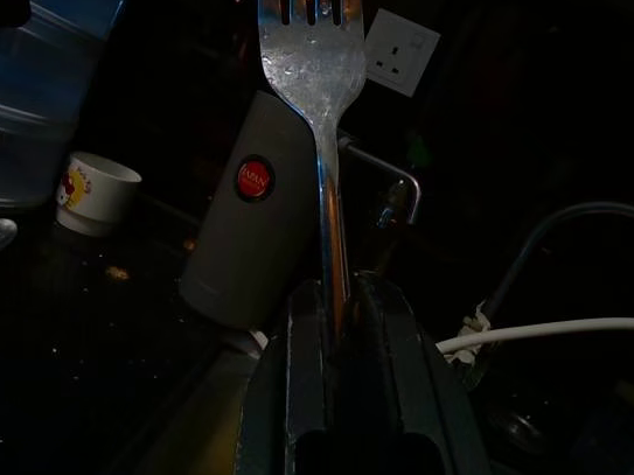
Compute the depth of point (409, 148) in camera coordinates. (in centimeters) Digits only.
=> 55.3
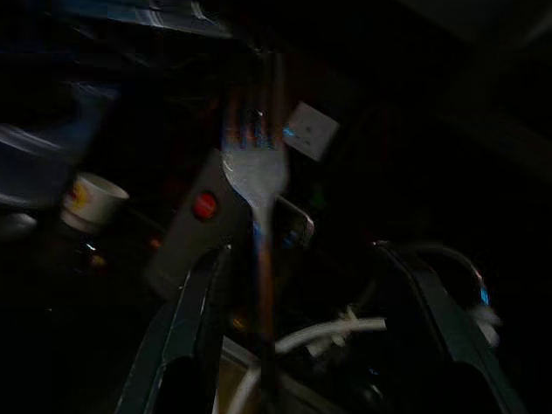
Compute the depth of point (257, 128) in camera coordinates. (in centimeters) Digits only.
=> 14.4
